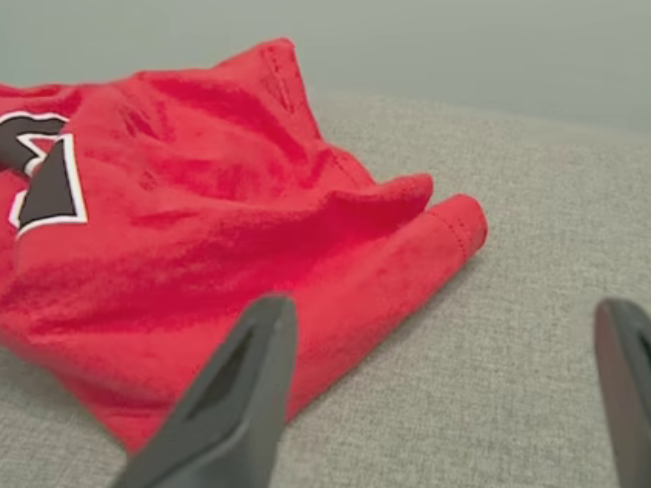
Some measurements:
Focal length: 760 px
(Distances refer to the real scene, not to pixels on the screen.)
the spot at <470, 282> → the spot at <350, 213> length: 2 inches
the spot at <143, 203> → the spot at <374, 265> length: 3 inches
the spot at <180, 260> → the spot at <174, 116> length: 5 inches
